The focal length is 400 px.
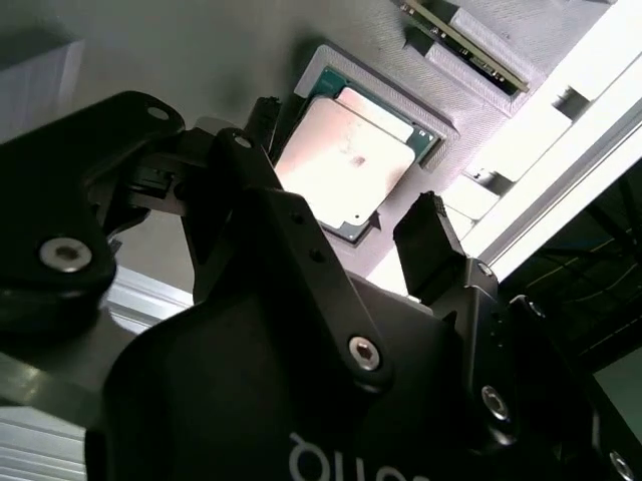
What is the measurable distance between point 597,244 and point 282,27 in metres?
1.321

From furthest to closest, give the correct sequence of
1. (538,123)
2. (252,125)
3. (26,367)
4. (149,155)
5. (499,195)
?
(499,195)
(538,123)
(252,125)
(149,155)
(26,367)

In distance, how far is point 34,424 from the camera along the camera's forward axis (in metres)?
0.287

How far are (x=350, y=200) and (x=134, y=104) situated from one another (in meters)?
0.082

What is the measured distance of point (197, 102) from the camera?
0.468ft

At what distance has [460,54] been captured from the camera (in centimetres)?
11.4

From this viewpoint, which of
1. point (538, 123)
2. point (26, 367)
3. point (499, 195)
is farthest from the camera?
point (499, 195)

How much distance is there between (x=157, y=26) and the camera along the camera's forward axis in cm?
12.8

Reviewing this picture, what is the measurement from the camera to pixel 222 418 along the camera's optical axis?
0.186 ft

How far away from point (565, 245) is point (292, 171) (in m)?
1.261

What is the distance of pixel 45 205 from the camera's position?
0.212ft

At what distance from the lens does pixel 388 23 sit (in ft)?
0.419

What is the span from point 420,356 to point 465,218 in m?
0.113

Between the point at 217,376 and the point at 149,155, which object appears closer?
the point at 217,376

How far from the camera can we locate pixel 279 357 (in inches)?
2.73

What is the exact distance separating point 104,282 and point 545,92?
15.9 centimetres

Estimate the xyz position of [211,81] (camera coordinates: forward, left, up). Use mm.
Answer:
(138, 38, 55)

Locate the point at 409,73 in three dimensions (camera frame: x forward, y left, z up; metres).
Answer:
(0.137, -0.031, 0.057)

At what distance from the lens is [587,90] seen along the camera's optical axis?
147mm

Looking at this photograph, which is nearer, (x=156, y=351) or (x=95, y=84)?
(x=156, y=351)

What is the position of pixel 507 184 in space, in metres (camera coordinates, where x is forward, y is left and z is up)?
(0.172, -0.082, 0.024)

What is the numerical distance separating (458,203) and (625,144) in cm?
6.8

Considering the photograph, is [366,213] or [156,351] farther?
[366,213]
